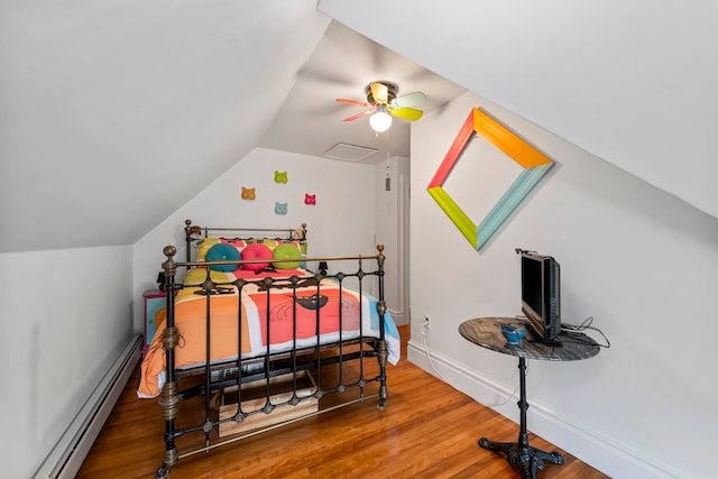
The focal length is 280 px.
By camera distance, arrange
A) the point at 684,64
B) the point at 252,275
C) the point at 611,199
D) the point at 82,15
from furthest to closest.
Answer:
the point at 252,275 → the point at 611,199 → the point at 684,64 → the point at 82,15

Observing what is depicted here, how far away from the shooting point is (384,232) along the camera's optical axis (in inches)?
160

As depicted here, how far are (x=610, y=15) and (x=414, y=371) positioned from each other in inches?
99.2

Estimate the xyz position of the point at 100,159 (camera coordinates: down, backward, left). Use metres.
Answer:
(-0.29, -1.04, 0.94)

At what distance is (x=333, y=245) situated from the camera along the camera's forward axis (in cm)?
405

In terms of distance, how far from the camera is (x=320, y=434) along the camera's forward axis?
1734mm

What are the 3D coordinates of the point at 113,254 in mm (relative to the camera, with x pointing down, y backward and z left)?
(119, -2332, 2006)

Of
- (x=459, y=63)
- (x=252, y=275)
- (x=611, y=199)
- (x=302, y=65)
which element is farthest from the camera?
(x=252, y=275)

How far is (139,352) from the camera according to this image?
269cm

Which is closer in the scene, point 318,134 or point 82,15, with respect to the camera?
point 82,15

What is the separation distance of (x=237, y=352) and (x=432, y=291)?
64.6 inches

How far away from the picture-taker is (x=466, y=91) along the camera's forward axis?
2170 millimetres

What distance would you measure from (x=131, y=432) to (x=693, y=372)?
2.92 metres

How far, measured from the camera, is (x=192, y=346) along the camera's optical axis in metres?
1.46

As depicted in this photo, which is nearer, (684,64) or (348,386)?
(684,64)

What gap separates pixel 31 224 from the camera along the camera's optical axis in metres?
1.05

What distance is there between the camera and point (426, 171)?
2.56 m

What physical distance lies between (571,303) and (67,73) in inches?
86.1

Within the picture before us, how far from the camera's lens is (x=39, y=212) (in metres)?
1.02

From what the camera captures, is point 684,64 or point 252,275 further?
point 252,275

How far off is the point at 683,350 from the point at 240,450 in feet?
7.29

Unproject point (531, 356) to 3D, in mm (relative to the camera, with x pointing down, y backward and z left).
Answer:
(511, -1248, -754)

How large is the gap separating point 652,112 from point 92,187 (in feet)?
6.52
